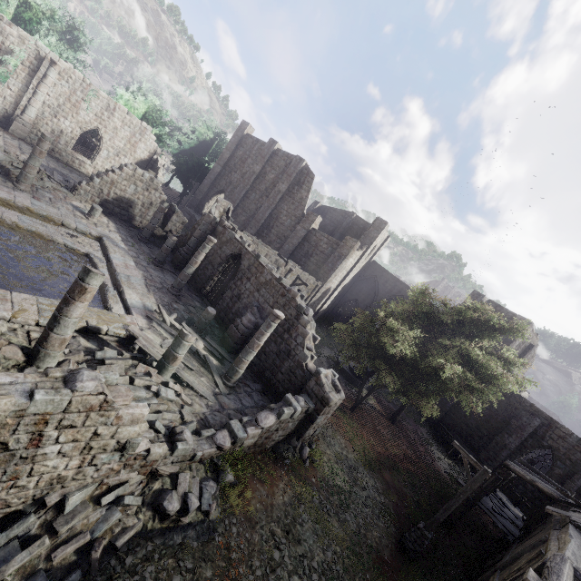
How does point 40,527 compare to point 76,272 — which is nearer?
point 40,527

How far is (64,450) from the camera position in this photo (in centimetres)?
566

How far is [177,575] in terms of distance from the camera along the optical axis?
22.1 ft

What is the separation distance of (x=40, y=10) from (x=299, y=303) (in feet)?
103

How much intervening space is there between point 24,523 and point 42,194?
17.6 meters

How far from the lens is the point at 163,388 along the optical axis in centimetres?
902

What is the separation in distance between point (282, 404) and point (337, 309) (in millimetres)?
27264

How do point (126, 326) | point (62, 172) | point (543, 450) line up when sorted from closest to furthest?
point (126, 326), point (62, 172), point (543, 450)

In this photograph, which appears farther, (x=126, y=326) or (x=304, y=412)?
(x=304, y=412)

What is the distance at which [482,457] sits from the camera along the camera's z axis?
25109 millimetres

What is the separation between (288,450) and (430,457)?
50.9ft

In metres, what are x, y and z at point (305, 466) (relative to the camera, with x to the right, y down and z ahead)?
(0.65, 7.57, 12.52)

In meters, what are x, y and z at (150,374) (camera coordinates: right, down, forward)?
(-4.45, 2.66, 9.21)

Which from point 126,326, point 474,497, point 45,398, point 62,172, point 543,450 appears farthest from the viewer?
point 543,450

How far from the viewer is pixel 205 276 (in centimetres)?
1972

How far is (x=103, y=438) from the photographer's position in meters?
6.04

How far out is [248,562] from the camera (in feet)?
26.0

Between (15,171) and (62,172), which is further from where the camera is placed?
(62,172)

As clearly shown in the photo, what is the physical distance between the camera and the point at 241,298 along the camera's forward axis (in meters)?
17.2

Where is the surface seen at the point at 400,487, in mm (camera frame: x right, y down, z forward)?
(5998, 10737, 15797)

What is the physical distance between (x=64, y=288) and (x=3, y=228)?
4087 millimetres

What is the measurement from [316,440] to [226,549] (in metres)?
7.40

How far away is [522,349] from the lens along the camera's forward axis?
29.9 metres
